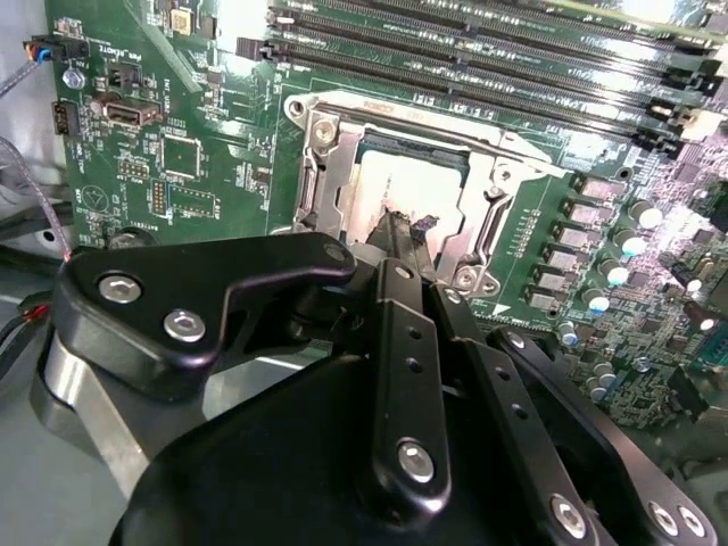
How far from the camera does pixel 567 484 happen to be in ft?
0.232

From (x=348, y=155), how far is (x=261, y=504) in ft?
0.443

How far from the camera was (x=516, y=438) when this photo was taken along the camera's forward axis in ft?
0.246

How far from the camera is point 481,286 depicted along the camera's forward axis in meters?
0.197

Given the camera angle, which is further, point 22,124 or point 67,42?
point 22,124

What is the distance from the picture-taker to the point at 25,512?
0.475ft

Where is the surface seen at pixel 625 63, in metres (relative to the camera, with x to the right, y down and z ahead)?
(0.088, -0.069, 0.149)

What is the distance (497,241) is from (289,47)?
110mm

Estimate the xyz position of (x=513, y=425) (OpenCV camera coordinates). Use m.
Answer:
(0.026, 0.027, 0.078)

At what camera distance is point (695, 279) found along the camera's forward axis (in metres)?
0.174

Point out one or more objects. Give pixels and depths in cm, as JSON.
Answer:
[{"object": "cpu cover", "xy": [501, 171], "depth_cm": 16.9}]

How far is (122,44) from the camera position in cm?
16.5

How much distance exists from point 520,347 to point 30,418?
0.600 feet

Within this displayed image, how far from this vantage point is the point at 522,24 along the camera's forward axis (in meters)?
0.147

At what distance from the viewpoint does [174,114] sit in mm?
176

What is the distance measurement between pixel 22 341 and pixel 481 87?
210 mm

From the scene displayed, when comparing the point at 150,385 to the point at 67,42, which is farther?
the point at 67,42
